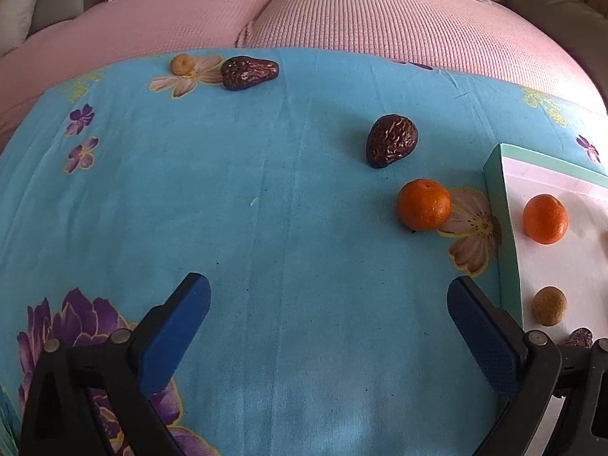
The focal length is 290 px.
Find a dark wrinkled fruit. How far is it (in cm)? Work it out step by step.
Pixel: (392, 138)
Edge pixels: (378, 118), (399, 159)
Apparent span = sqrt((399 - 378)**2 + (159 - 118)**2) = 46 px
True span ~ 3.4 cm
Distance = focal length * true span / apparent span = 290 * 3.4 / 46 = 21.4 cm
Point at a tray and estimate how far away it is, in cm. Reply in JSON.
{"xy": [532, 173], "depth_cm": 20.4}
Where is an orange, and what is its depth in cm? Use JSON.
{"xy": [423, 201], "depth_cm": 16.5}
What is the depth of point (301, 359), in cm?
13.1
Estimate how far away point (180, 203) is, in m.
0.178
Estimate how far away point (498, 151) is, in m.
0.186
